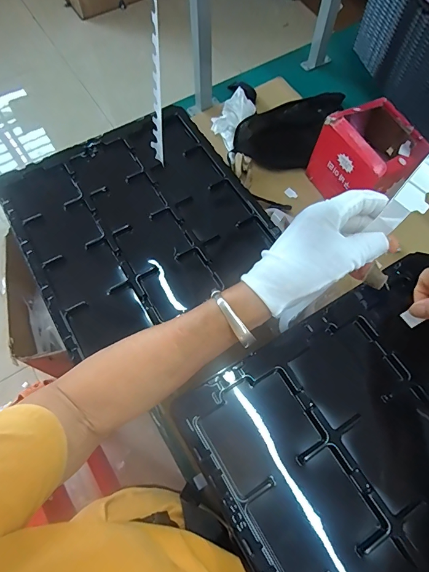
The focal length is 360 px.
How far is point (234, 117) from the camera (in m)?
0.77
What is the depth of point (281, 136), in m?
0.78
